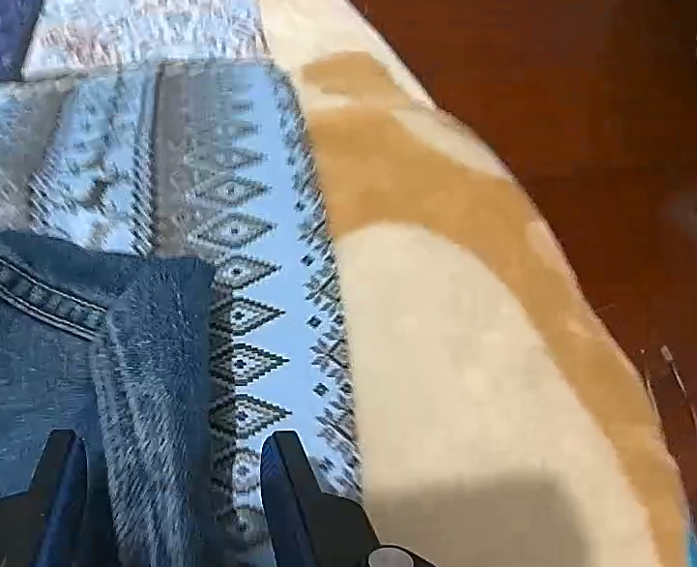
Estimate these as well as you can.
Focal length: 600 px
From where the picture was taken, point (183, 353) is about 137 mm away.
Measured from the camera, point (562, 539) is 153 mm away.
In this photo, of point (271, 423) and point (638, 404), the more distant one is point (638, 404).
